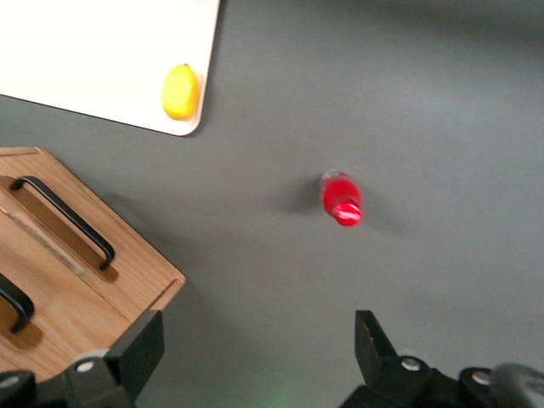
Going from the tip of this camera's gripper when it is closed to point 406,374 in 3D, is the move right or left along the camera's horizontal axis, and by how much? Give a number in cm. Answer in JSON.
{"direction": "right", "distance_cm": 4.6}

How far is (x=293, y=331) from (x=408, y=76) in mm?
476

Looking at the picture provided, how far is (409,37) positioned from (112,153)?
1.661 ft

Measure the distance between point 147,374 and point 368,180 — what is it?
1.524 feet

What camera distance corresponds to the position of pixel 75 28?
50.8 centimetres

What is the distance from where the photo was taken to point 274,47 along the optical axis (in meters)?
0.496

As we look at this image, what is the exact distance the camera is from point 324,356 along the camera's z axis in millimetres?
613

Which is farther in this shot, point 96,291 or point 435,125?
point 435,125

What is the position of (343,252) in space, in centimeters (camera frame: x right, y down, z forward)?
(11.6, 8.3, 56.3)

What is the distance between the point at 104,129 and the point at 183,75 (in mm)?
180

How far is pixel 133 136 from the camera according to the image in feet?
1.788

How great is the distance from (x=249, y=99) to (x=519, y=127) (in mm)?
417

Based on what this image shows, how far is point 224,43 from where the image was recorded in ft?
1.640

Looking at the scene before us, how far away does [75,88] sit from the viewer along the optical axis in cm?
53.0

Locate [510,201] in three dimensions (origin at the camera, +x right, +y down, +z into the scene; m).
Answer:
(0.376, -0.004, 0.520)

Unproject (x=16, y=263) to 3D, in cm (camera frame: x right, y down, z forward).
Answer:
(-29.9, 6.9, 37.4)

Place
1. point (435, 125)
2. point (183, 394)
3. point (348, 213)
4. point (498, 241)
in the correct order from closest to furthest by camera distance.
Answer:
point (348, 213)
point (435, 125)
point (498, 241)
point (183, 394)

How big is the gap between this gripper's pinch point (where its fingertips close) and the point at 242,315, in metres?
0.480

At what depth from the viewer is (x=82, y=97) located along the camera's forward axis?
532mm

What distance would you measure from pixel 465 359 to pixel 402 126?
1.436 ft

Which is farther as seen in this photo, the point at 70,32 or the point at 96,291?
the point at 70,32

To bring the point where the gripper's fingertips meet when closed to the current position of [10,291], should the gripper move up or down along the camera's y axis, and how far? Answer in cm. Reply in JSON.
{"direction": "down", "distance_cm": 3.1}

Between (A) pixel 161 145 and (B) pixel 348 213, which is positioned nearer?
(B) pixel 348 213

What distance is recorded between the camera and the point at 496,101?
0.489 meters

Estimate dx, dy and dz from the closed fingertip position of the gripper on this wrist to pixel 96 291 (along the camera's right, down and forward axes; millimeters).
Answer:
(-226, 61, 272)

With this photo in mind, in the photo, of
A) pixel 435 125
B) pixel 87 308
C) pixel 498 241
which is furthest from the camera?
pixel 498 241

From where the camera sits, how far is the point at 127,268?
501 mm
